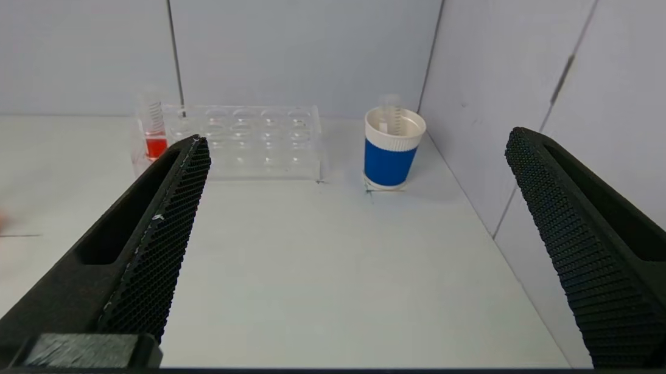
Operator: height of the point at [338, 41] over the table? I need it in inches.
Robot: Its height is 5 inches.
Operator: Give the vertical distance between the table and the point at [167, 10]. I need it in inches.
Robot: Its height is 7 inches.
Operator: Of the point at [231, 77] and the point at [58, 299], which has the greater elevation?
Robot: The point at [58, 299] is higher.
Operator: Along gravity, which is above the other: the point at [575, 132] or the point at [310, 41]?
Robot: The point at [575, 132] is higher.
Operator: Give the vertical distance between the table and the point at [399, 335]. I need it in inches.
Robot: It's 0 inches up.
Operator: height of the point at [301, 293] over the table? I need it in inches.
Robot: Its height is 0 inches.
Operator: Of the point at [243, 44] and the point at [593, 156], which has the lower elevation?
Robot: It's the point at [243, 44].
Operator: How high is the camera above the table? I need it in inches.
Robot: The camera is at 13 inches.
